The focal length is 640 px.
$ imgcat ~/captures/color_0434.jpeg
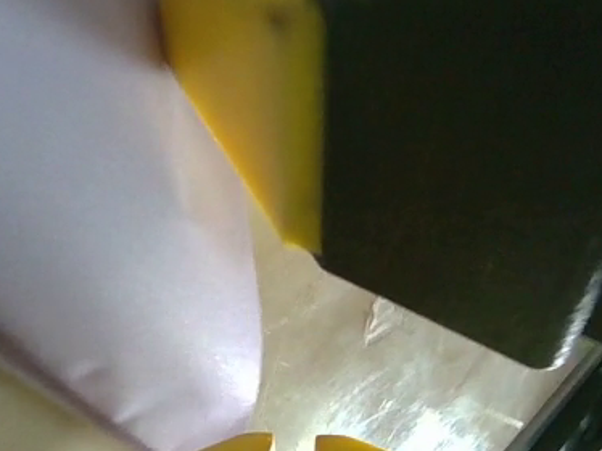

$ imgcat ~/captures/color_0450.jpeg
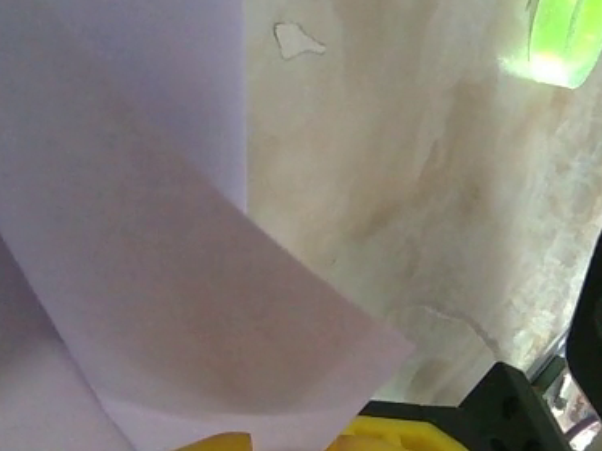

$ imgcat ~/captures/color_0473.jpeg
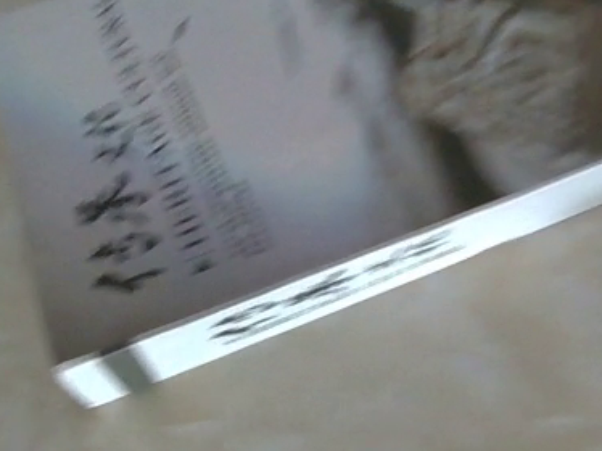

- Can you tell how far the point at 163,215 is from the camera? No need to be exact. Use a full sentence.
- Relative to the camera, the point at 163,215 sits at a depth of 22 cm.
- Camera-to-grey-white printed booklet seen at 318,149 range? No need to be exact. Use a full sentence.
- Along the camera's viewing axis, the grey-white printed booklet seen at 318,149 is 24 cm out.
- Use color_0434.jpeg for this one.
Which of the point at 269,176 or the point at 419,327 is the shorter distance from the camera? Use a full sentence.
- In the comparison between the point at 269,176 and the point at 419,327, the closer to the camera is the point at 269,176.
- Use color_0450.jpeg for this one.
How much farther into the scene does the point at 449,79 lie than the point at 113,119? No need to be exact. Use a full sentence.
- The difference in camera distance, the point at 449,79 minus the point at 113,119, is 8 cm.
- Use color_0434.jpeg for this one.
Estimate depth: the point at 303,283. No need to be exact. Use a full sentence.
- From where the picture was taken, the point at 303,283 is about 13 cm away.
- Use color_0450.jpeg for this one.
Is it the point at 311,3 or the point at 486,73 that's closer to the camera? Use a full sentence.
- Between the point at 311,3 and the point at 486,73, the one closer to the camera is the point at 311,3.
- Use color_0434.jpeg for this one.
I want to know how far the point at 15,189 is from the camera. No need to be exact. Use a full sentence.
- Along the camera's viewing axis, the point at 15,189 is 8 cm out.
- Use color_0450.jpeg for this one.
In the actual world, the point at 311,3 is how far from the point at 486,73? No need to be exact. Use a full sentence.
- The distance of the point at 311,3 from the point at 486,73 is about 9 cm.
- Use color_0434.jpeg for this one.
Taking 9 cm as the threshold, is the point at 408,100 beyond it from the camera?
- no
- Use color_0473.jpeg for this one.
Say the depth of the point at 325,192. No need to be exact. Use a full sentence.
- The distance between the lens and the point at 325,192 is 23 cm.
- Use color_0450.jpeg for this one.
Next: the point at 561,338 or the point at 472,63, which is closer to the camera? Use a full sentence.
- In the comparison between the point at 561,338 and the point at 472,63, the closer to the camera is the point at 472,63.
